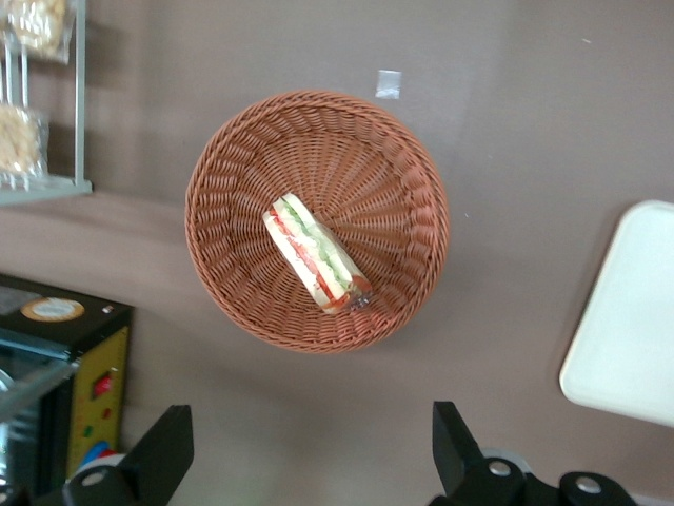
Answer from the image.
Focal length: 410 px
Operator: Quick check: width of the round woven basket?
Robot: roughly 29.0 cm
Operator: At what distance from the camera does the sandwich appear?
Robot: roughly 40.4 cm
